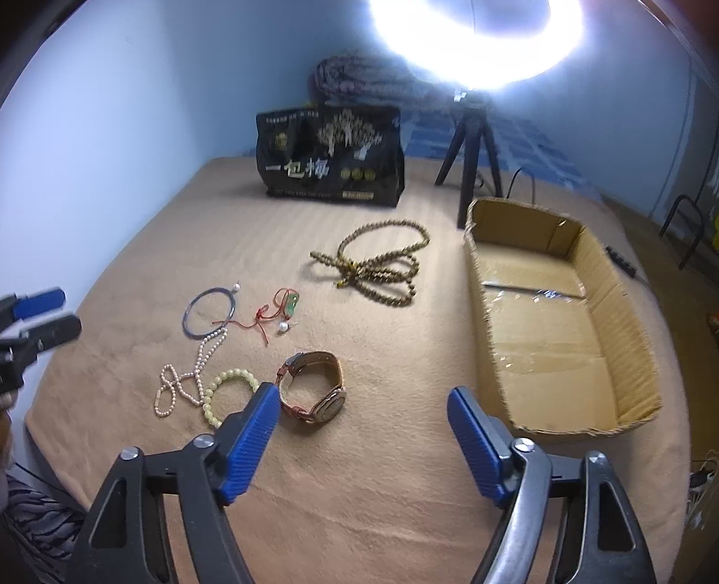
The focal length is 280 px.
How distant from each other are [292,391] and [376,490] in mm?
107

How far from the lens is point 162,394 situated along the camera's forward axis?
219mm

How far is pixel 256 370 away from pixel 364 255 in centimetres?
17.7

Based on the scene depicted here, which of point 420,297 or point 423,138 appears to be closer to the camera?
point 420,297

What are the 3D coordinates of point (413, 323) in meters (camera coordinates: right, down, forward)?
(0.051, 0.030, 0.258)

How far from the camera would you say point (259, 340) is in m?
0.257

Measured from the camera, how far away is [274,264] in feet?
1.080

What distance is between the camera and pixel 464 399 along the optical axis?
0.094m

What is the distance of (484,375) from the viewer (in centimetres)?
18.9

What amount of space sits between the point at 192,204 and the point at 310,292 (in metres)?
0.381

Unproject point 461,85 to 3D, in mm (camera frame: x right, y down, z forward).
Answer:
(135, -281, 280)

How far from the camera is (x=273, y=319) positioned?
27.2cm

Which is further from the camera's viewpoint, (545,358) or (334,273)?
(334,273)

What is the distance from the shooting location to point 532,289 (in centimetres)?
27.0

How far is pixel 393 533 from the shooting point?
0.140 metres

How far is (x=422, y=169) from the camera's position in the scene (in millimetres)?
498

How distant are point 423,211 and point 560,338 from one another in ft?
0.840

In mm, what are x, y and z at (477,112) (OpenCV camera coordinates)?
(156, -243, 292)

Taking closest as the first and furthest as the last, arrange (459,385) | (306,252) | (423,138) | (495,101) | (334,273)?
(459,385), (334,273), (306,252), (423,138), (495,101)

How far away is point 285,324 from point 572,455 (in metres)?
0.295

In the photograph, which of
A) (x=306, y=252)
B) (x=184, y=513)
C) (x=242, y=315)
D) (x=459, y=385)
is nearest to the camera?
(x=184, y=513)

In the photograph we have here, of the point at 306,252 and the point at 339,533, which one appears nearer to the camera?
the point at 339,533

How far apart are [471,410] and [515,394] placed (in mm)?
146
